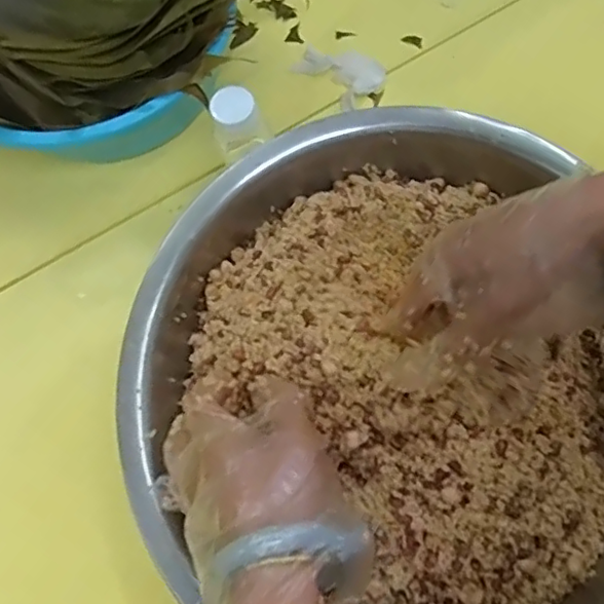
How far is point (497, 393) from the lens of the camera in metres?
0.41

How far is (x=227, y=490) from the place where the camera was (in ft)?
1.11

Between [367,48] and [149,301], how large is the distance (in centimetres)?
39.1

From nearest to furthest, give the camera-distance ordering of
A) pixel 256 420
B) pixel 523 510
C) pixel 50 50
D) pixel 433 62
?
pixel 256 420, pixel 523 510, pixel 50 50, pixel 433 62

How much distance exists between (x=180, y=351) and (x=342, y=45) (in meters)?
0.39

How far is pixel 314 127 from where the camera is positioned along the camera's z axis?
504 mm

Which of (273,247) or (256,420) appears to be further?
(273,247)

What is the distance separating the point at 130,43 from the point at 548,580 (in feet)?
1.84

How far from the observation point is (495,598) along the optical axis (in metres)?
0.44

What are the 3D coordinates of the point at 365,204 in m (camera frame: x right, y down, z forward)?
(0.055, -0.084, 0.509)

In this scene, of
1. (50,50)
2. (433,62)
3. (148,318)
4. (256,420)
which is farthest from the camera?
(433,62)

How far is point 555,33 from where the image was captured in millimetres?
643

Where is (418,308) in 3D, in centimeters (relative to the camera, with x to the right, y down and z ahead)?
(7.7, 0.2, 40.1)

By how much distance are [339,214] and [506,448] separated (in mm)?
217

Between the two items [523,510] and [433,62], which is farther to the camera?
[433,62]

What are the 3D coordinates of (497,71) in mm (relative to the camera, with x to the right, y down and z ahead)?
(228, -267, 661)

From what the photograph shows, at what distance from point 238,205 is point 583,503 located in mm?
364

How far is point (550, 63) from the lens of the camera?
65.6cm

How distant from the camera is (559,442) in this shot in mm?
434

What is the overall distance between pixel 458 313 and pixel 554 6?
469 mm

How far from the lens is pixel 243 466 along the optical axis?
342mm

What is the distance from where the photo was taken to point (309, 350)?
1.414 ft

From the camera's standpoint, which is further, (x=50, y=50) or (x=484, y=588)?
(x=50, y=50)
